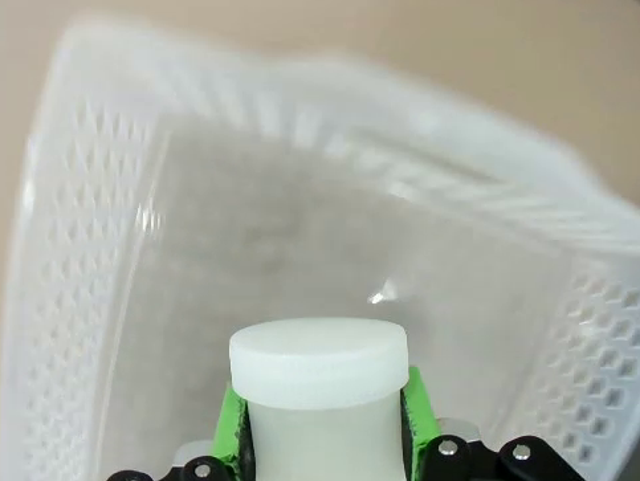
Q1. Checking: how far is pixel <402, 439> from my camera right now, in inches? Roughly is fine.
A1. About 5 inches from the camera.

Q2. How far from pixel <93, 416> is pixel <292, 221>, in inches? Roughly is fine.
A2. 5 inches

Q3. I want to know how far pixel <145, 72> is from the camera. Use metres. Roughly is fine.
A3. 0.14 metres or so.

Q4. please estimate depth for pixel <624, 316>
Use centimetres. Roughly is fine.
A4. I'd estimate 15 centimetres.

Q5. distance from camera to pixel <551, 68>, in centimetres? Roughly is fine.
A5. Around 19 centimetres.

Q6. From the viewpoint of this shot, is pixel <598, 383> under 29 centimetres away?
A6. Yes

